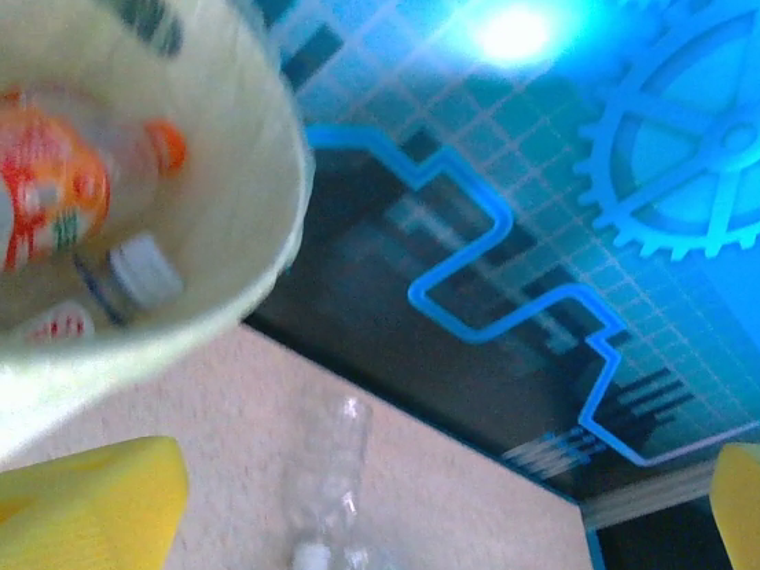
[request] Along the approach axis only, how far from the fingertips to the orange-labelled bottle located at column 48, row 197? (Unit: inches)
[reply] 4.8 inches
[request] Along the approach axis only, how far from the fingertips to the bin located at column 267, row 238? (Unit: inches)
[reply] 5.6 inches
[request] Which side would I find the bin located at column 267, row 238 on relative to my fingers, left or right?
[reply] left
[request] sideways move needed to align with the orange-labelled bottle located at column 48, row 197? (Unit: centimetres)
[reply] left: 15.3 centimetres
